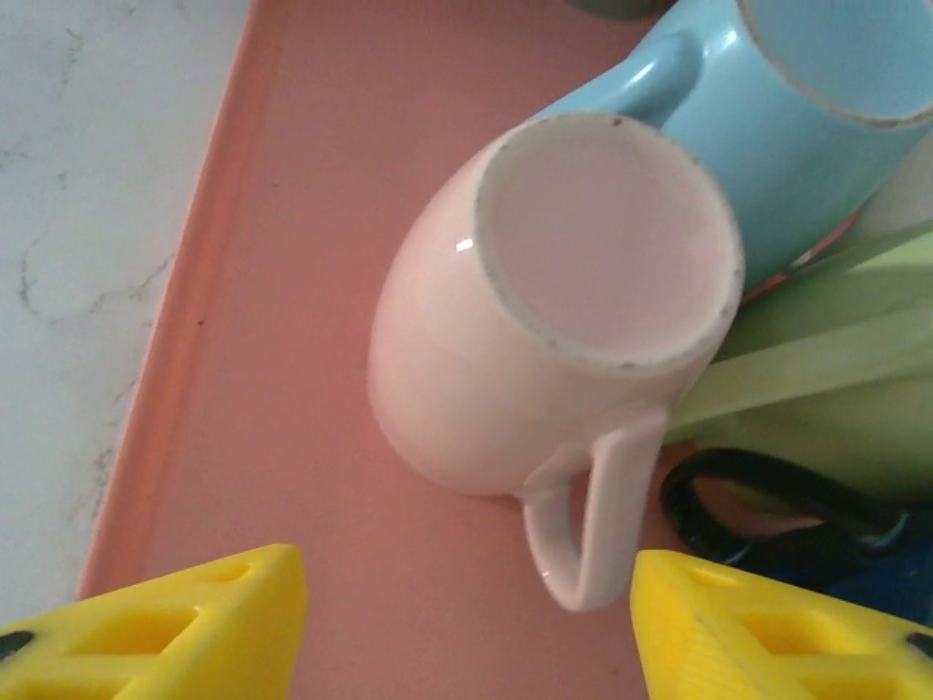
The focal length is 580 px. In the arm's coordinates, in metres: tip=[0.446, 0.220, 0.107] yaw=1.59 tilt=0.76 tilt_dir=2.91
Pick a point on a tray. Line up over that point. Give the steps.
Tray: pixel (293, 219)
Spot straight below the gripper: (405, 555)
Error right in the picture ≈ -0.044 m
Error up in the picture ≈ 0.111 m
Picture right, in the arm's axes = (cos(yaw), sin(yaw)) = (cos(1.59), sin(1.59)) = (-0.019, 1.000)
Picture up, in the arm's axes = (-sin(yaw), cos(yaw)) = (-1.000, -0.019)
Move = error right × picture right + error up × picture up = -0.044 × (-0.019, 1.000) + 0.111 × (-1.000, -0.019) = (-0.110, -0.046) m
Target = tip + move = (0.446, 0.220) + (-0.110, -0.046) = (0.336, 0.174) m
Length of the move = √((-0.110)² + (-0.046)²) = 0.119 m
Lined up before moving (within 0.02 m)? 0.119 ≥ 0.02, so no
